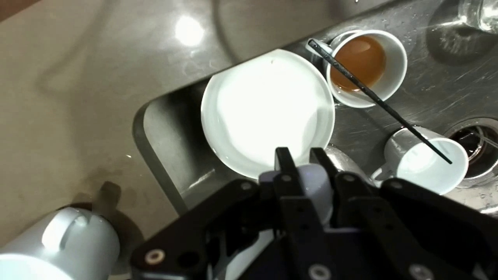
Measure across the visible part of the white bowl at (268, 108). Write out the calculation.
Physical span ≈ 15.9 cm
Edges: (207, 140), (329, 91)
Apparent span = √((329 - 207)² + (140 - 91)²) = 131 px
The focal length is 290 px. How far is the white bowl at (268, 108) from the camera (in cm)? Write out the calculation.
Depth = focal length × physical span / apparent span = 290 × 15.9 / 131 = 35.2 cm
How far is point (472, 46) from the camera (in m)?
0.370
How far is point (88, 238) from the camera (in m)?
0.244
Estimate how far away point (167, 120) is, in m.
0.335
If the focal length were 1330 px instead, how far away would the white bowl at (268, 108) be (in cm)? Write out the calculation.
Depth = focal length × physical span / apparent span = 1330 × 15.9 / 131 = 161.4 cm
